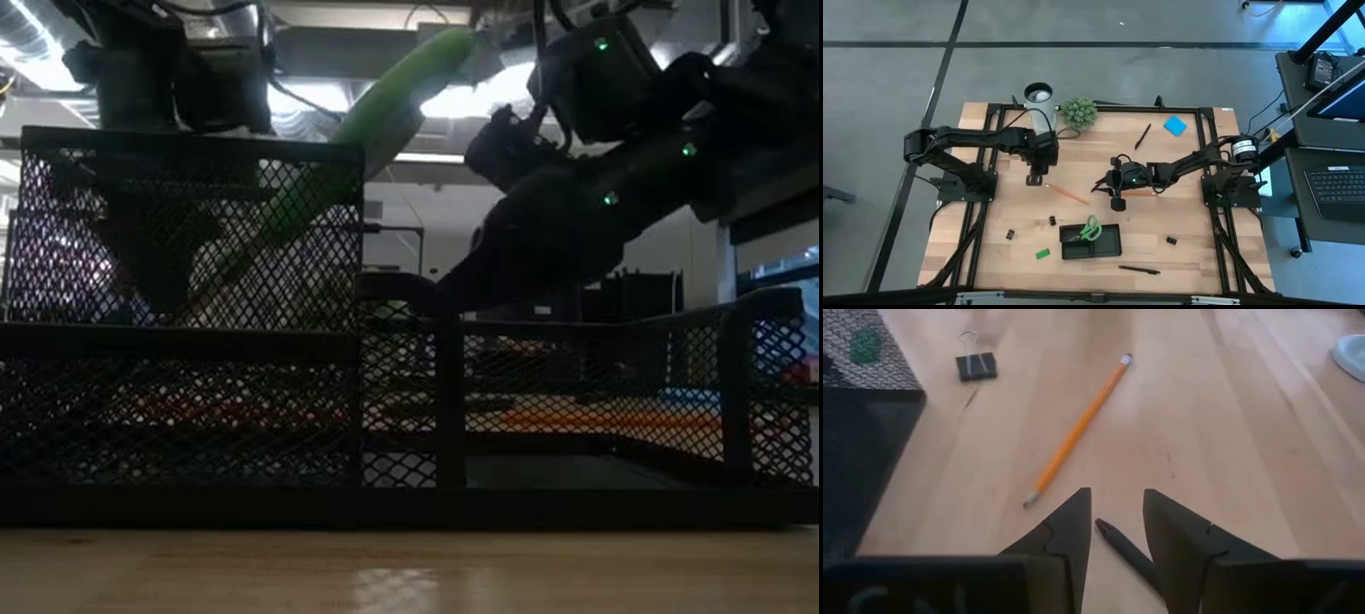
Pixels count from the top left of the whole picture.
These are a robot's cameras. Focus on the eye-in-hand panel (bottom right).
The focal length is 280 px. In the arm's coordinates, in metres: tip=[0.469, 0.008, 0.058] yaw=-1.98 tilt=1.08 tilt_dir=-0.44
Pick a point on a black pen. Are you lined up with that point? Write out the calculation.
Black pen: pixel (1126, 550)
Going straight down, the gripper lands at: (1104, 565)
Error right in the image ≈ 0.013 m
Error up in the image ≈ 0.008 m
Image right, in the arm's axes = (cos(yaw), sin(yaw)) = (cos(-1.98), sin(-1.98)) = (-0.398, -0.917)
Image up, in the arm's axes = (-sin(yaw), cos(yaw)) = (0.917, -0.398)
Move = error right × image right + error up × image up = 0.013 × (-0.398, -0.917) + 0.008 × (0.917, -0.398) = (0.002, -0.015) m
New position = tip + move = (0.469, 0.008) + (0.002, -0.015) = (0.471, -0.007) m
Length of the move = √(0.002² + (-0.015)²) = 0.015 m
Lined up (within 0.02 m)? 0.015 < 0.02, so yes
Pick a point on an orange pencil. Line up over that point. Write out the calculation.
Orange pencil: pixel (1076, 432)
Going straight down, the gripper lands at: (1104, 565)
Error right in the image ≈ -0.020 m
Error up in the image ≈ 0.099 m
Image right, in the arm's axes = (cos(yaw), sin(yaw)) = (cos(-1.98), sin(-1.98)) = (-0.398, -0.917)
Image up, in the arm's axes = (-sin(yaw), cos(yaw)) = (0.917, -0.398)
Move = error right × image right + error up × image up = -0.020 × (-0.398, -0.917) + 0.099 × (0.917, -0.398) = (0.099, -0.021) m
New position = tip + move = (0.469, 0.008) + (0.099, -0.021) = (0.568, -0.013) m
Length of the move = √(0.099² + (-0.021)²) = 0.101 m
Lined up before moving (within 0.02 m)? 0.101 ≥ 0.02, so no
